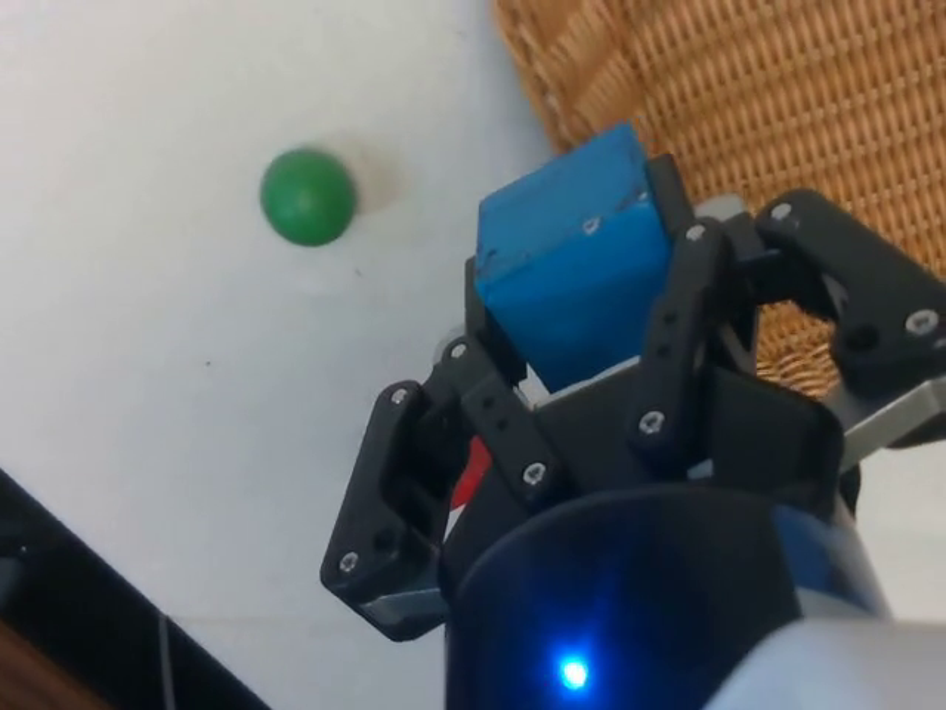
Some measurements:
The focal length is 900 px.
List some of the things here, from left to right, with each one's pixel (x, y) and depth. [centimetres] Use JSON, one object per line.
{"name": "green ball", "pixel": [308, 197], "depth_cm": 39.7}
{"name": "wicker basket", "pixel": [759, 101], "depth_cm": 37.9}

